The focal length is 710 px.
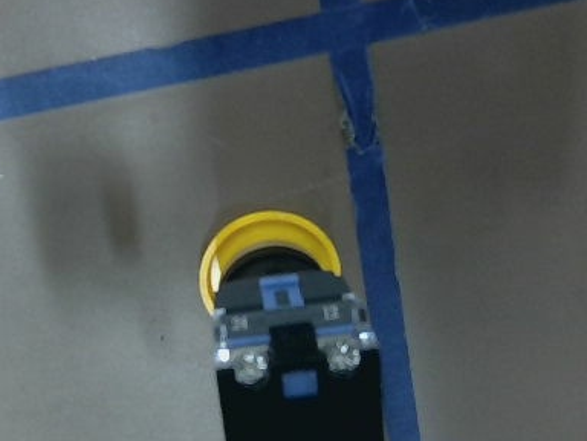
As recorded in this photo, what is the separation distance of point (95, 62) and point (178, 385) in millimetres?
95

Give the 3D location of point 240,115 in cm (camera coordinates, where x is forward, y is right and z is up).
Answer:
(18.4, -1.4, 2.7)

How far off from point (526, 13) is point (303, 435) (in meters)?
0.122

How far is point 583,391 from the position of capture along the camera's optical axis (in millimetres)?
225

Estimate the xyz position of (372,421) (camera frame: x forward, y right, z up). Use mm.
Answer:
(130, 14, -37)

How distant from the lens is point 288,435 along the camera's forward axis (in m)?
0.128

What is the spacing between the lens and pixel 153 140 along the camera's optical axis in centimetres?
18.3

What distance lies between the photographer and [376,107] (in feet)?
0.617

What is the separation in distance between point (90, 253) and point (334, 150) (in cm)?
7.1

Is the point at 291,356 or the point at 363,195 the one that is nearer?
the point at 291,356

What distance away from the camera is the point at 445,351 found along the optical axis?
214 mm

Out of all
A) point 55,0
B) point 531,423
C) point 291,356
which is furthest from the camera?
point 531,423

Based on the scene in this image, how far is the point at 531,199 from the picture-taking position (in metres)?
0.202

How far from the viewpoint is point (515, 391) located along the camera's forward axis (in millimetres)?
222

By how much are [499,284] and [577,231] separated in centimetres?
2.6

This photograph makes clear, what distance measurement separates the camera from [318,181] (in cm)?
19.2

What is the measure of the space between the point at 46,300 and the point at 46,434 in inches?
1.72

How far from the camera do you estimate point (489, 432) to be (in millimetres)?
226

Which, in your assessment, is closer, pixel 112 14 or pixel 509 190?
pixel 112 14

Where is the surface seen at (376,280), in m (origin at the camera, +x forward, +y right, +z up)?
(0.204, 0.024, -0.017)

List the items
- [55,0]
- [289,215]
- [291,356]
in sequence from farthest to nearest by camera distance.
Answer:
[289,215] > [55,0] > [291,356]

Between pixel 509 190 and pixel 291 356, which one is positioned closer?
pixel 291 356

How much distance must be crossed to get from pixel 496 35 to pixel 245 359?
0.365 ft
